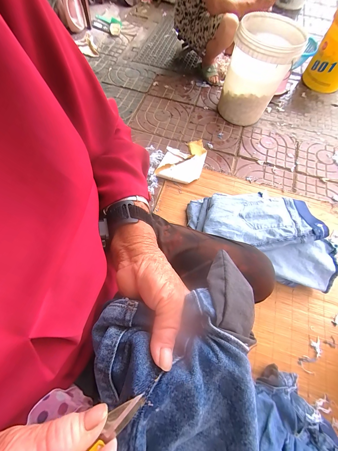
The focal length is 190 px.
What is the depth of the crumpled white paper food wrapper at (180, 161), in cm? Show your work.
Opposite edges: (155, 170), (202, 170)
Actual size ~ 24.0 cm
Size in the image = 202 - 155 = 47 px
Depth = focal length * actual size / size in the image = 190 * 24.0 / 47 = 97.0 cm
